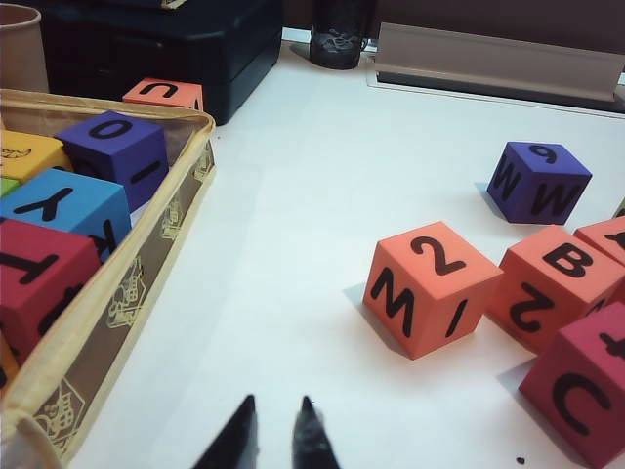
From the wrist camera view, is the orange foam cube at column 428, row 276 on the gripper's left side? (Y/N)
N
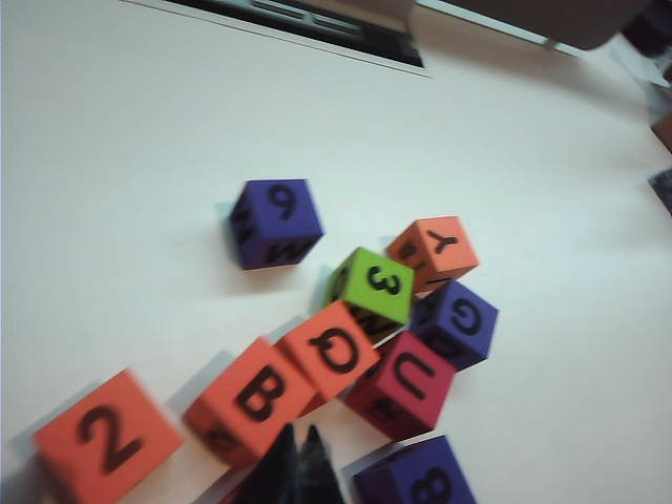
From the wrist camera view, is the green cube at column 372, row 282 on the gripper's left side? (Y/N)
N
